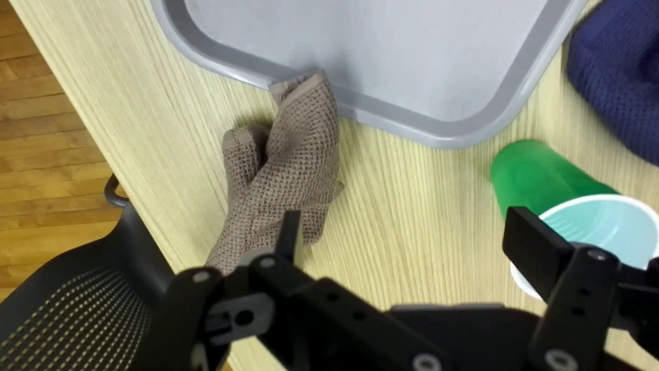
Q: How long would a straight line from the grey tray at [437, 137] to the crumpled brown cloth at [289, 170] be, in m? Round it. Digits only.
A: 0.13
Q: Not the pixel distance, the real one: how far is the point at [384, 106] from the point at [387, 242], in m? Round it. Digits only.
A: 0.16
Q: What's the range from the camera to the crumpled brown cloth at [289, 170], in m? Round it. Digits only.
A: 0.28
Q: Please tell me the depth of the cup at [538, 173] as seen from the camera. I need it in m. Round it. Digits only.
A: 0.28
